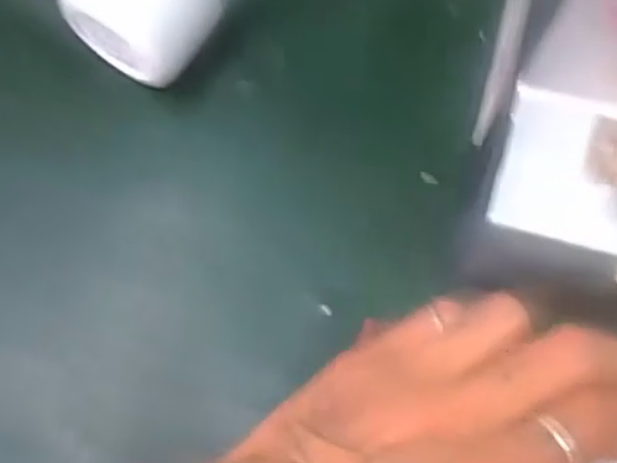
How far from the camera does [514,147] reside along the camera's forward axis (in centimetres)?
27.7

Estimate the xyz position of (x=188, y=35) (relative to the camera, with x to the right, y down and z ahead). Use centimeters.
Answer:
(-5.3, -8.6, 35.0)

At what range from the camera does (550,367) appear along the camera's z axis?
0.245 m

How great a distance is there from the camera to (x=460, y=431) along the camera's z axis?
0.237 metres

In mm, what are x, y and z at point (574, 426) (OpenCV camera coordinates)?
(79, 58, 237)

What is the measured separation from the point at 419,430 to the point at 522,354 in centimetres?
4.1

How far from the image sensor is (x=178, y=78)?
1.190 ft

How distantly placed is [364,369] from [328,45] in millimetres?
179

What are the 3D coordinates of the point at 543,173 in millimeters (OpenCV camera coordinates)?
(80, -20, 275)

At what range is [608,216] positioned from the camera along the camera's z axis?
27.2cm

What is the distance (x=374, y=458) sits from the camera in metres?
0.235

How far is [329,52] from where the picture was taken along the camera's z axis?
0.383m

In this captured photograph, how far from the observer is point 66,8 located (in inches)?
13.50

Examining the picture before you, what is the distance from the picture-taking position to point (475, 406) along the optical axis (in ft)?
0.791
